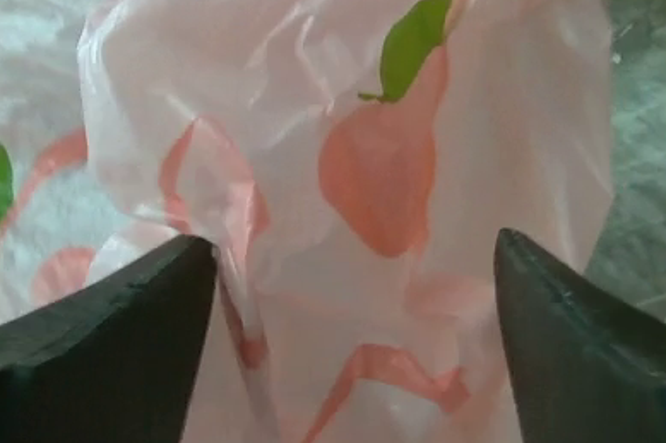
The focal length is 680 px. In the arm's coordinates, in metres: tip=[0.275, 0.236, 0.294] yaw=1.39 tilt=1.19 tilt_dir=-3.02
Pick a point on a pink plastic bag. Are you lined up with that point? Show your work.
Pink plastic bag: at (312, 47)
Going straight down, the gripper lands at: (352, 246)
Error right in the image ≈ 0.008 m (measured in the arm's xy plane; from this camera angle, the point appears left of the landing spot)
Error up in the image ≈ 0.037 m
Image right, in the arm's axes = (cos(yaw), sin(yaw)) = (cos(1.39), sin(1.39)) = (0.180, 0.984)
Image up, in the arm's axes = (-sin(yaw), cos(yaw)) = (-0.984, 0.180)
Move = error right × image right + error up × image up = 0.008 × (0.180, 0.984) + 0.037 × (-0.984, 0.180) = (-0.035, 0.015) m
New position = tip + move = (0.275, 0.236) + (-0.035, 0.015) = (0.240, 0.251) m
Length of the move = √((-0.035)² + 0.015²) = 0.038 m
Lined up (within 0.02 m)? 0.038 ≥ 0.02, so no
